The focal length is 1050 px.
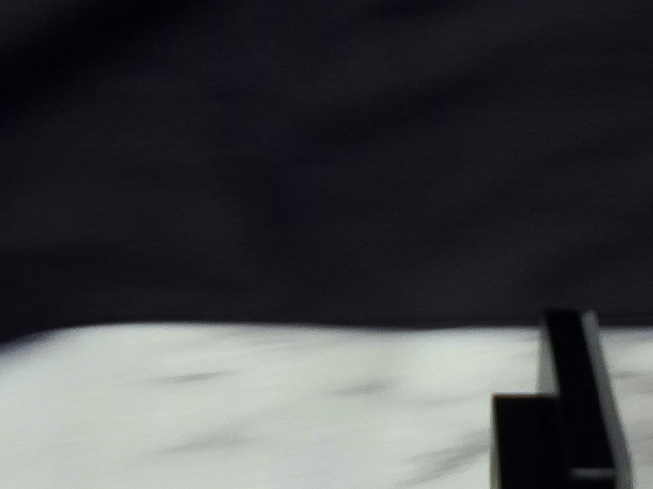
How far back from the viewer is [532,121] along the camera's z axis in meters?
0.301

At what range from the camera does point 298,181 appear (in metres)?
0.298

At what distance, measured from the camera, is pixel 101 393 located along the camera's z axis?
31.0cm

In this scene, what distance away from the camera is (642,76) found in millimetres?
300

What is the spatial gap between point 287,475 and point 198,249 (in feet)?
0.261

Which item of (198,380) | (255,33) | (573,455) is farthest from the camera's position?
(198,380)

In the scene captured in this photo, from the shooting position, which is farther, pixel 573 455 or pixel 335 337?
pixel 335 337

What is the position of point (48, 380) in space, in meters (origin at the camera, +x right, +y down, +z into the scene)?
(-0.078, 0.039, 0.307)

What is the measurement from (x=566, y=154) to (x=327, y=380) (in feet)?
0.324

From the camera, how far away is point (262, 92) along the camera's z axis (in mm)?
288

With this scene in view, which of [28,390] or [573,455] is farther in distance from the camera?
[28,390]

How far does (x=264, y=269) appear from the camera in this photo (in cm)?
30.5

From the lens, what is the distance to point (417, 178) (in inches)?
11.88

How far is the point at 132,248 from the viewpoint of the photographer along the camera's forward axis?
299mm

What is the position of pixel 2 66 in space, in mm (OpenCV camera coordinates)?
(-80, -44, 278)

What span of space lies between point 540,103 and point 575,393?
0.194 meters

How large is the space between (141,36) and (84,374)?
9.7cm

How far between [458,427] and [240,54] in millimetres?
134

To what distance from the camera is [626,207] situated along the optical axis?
1.026 feet

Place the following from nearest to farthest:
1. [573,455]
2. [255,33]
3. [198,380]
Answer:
[573,455]
[255,33]
[198,380]

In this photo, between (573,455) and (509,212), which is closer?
(573,455)

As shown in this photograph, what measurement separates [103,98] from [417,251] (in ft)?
0.316

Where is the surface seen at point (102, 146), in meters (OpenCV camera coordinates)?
(-0.058, -0.025, 0.287)
